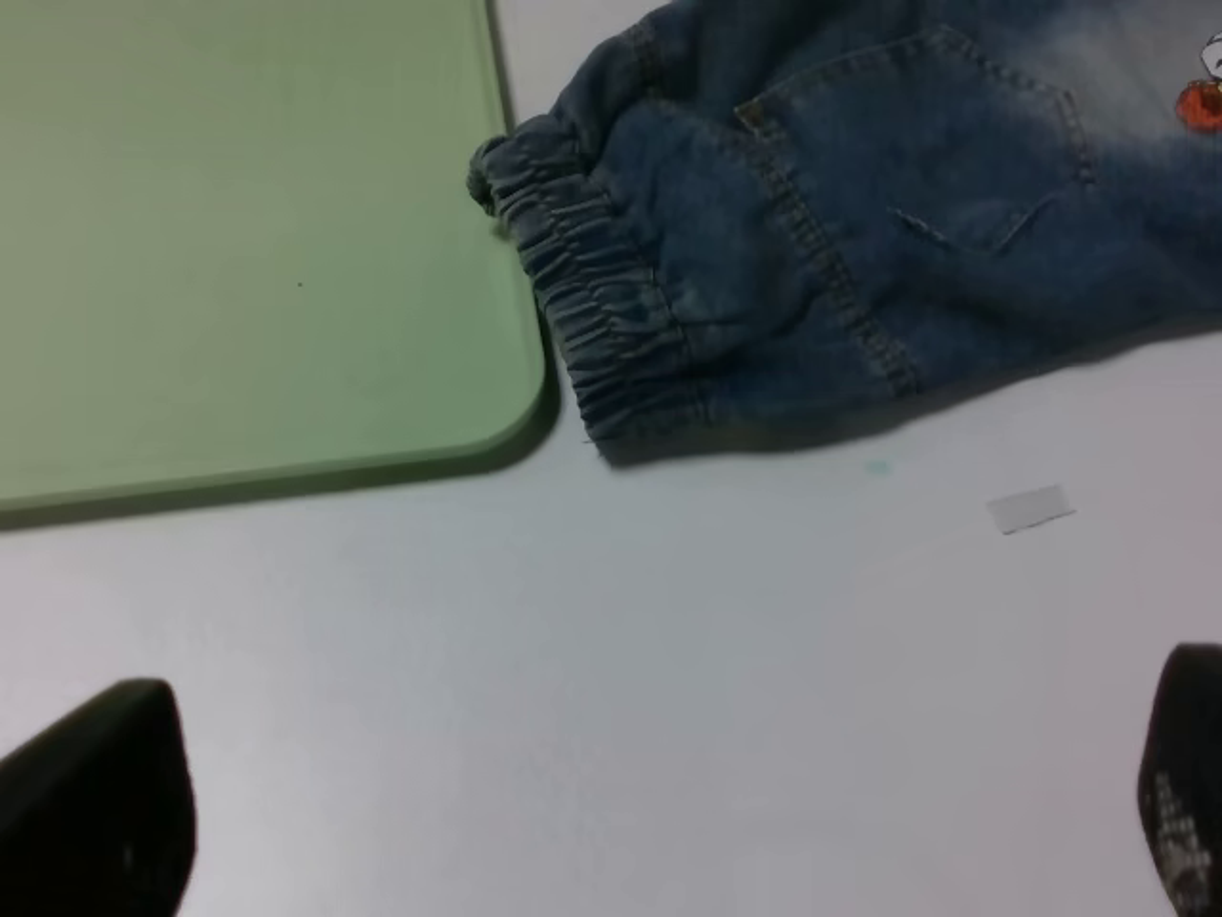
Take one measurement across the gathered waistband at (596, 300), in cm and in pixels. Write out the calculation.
Actual span ≈ 12.4 cm
Edge pixels: (513, 134), (662, 432)
Span in pixels = √((662 - 513)² + (432 - 134)²) = 333 px
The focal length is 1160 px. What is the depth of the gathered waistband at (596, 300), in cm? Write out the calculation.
Distance = focal length · actual span / span in pixels = 1160 · 12.4 / 333 = 43.2 cm
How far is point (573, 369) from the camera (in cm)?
39.5
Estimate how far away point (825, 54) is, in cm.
48.5
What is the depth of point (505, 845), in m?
0.339
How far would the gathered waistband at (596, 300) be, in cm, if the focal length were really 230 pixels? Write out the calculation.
Distance = focal length · actual span / span in pixels = 230 · 12.4 / 333 = 8.6 cm
